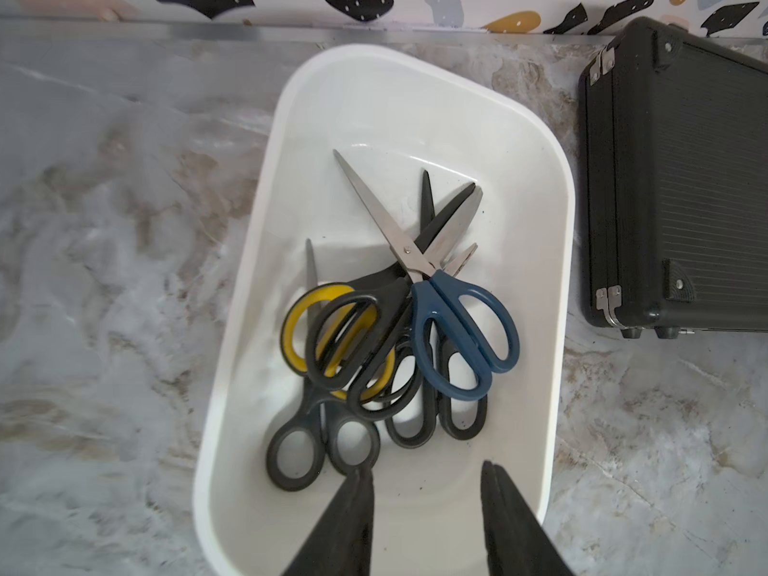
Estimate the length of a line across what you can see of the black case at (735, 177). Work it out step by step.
Actual size: about 18.8 cm
Opposite edges: (734, 52), (738, 329)
Size in the image = sqrt((738 - 734)^2 + (329 - 52)^2) = 277 px
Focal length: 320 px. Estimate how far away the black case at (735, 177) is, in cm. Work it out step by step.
Distance from the camera = focal length * actual size / size in the image = 320 * 18.8 / 277 = 21.7 cm
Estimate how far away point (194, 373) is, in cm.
18.0
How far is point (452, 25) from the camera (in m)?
0.251
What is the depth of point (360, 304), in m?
0.175
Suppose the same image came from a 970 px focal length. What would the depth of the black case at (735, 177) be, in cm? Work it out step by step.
Distance from the camera = focal length * actual size / size in the image = 970 * 18.8 / 277 = 65.8 cm
